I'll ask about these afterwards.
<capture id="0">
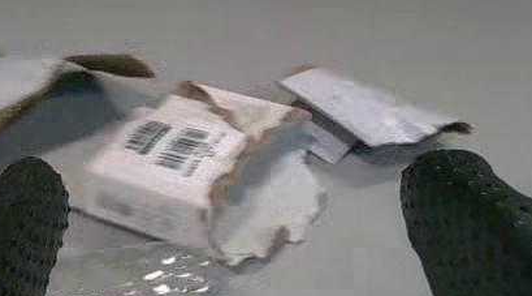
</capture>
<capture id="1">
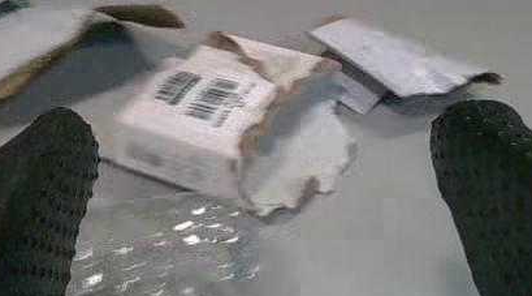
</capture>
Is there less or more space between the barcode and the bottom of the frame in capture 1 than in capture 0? more
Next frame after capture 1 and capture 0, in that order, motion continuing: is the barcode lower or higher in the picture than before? lower
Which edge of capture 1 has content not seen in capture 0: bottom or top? bottom
